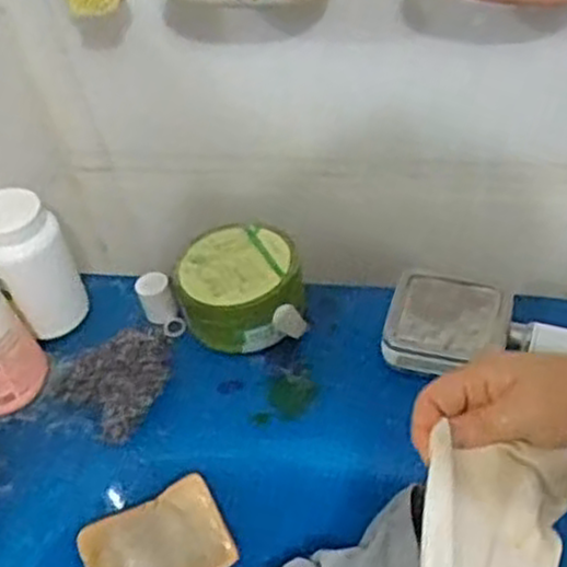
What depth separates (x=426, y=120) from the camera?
2.256 feet

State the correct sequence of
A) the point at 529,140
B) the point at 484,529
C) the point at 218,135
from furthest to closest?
the point at 218,135, the point at 529,140, the point at 484,529

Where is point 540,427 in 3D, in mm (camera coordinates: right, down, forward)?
(132, 74, 411)

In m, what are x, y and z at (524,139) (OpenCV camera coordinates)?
(0.201, -0.119, 0.677)

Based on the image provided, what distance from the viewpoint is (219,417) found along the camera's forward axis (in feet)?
2.092

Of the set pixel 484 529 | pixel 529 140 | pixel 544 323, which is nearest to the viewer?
pixel 484 529

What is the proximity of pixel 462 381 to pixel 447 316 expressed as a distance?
0.199m

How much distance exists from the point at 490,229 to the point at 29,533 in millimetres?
462

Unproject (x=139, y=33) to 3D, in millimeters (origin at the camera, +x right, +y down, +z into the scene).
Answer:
(-114, -202, 694)

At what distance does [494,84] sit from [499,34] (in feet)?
0.133

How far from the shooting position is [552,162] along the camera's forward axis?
0.687 metres

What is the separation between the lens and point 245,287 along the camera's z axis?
0.644 metres

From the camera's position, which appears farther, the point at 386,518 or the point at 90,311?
the point at 90,311

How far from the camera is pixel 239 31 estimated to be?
67.1cm

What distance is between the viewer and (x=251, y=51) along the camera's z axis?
2.247 ft

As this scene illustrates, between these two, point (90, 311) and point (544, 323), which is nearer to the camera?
point (544, 323)

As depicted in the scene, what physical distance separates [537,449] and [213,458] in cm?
28.8

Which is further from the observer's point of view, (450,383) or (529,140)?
(529,140)

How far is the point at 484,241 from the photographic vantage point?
0.760 m

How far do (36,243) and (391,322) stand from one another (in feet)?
0.921

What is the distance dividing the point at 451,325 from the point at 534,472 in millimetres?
216

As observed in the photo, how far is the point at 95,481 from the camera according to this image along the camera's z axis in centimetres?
62.6

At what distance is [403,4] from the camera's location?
0.618 metres
